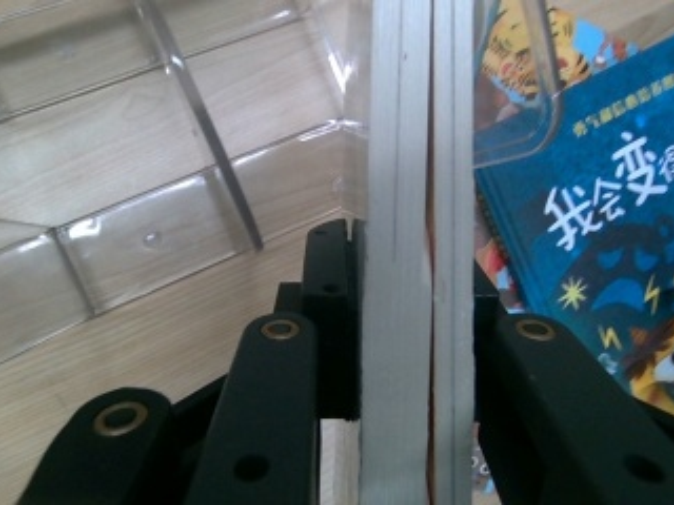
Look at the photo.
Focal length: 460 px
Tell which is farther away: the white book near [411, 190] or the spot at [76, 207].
spot at [76, 207]
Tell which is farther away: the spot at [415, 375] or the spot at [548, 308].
spot at [548, 308]
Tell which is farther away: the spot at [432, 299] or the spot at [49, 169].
spot at [49, 169]
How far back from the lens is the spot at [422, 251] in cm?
7.1
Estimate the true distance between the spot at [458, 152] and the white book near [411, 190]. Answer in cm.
1.0
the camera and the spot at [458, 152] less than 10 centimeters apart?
Yes.
